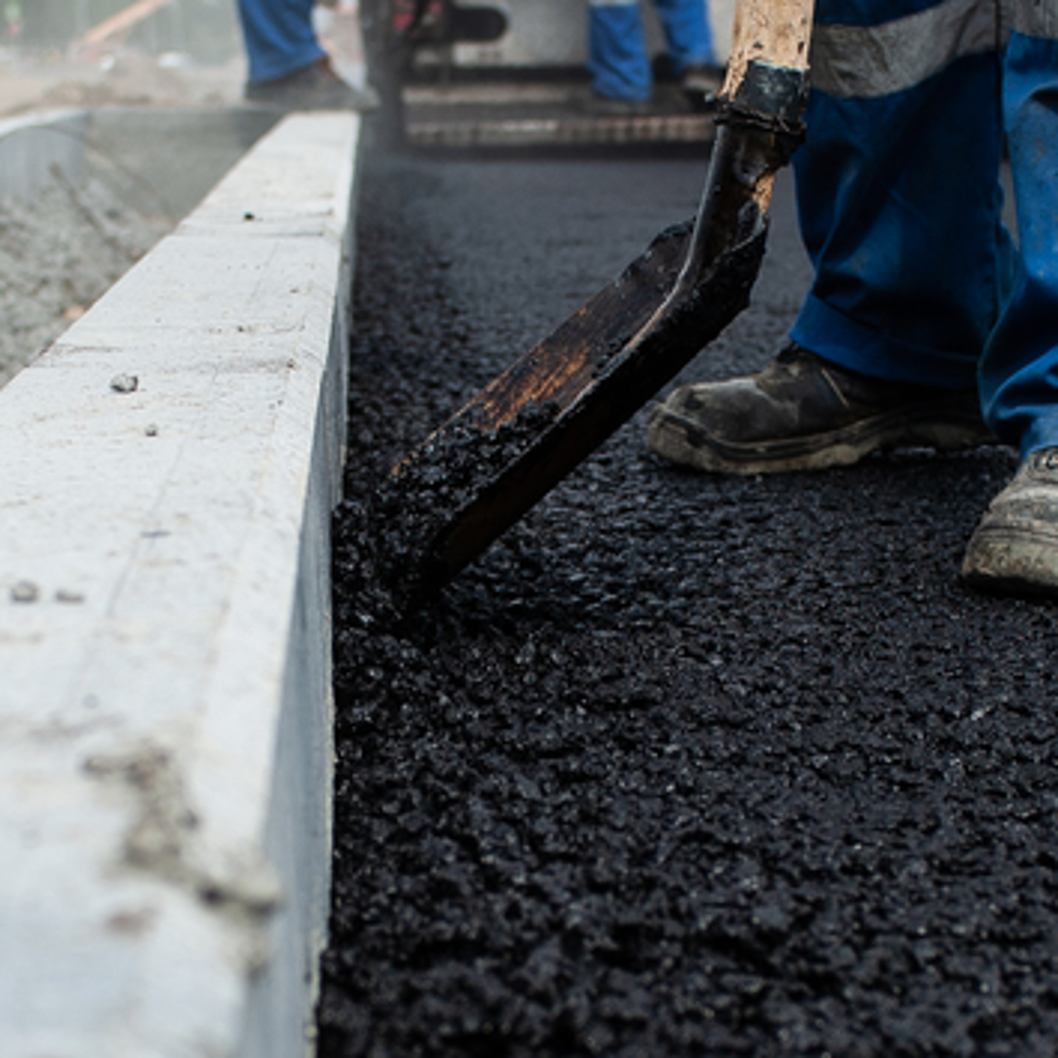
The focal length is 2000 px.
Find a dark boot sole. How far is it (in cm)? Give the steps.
Position in the image: (814, 446)
Opposite edges: (653, 449), (990, 434)
Size in pixels = √((990 - 653)² + (449 - 434)²) = 337 px
Real size ≈ 28.3 cm
Depth = focal length × real size / size in pixels = 2000 × 28.3 / 337 = 168.0 cm
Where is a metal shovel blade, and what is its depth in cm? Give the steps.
Position in the image: (554, 410)
Opposite edges: (375, 572), (760, 222)
Size in pixels = √((760 - 375)² + (572 - 222)²) = 520 px
Real size ≈ 35.1 cm
Depth = focal length × real size / size in pixels = 2000 × 35.1 / 520 = 135.0 cm
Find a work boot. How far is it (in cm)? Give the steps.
Position in the image: (808, 419)
Opposite edges: (647, 425), (981, 413)
Size in pixels = √((981 - 647)² + (425 - 413)²) = 334 px
Real size ≈ 28.0 cm
Depth = focal length × real size / size in pixels = 2000 × 28.0 / 334 = 167.7 cm
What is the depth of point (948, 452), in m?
1.72
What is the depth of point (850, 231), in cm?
170.9
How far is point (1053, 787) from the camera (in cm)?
113.7
